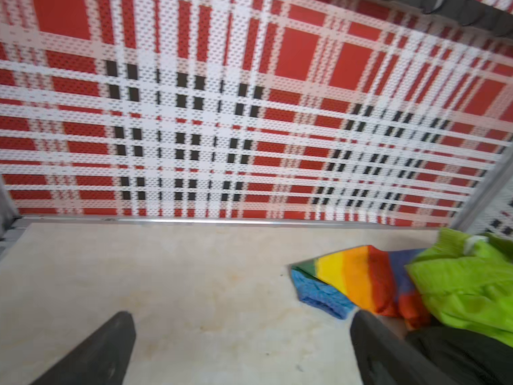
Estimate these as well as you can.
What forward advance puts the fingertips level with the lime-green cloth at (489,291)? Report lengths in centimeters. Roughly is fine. 16 cm
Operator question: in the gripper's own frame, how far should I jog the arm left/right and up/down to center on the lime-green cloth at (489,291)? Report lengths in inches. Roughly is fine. Right 14 in / down 7 in
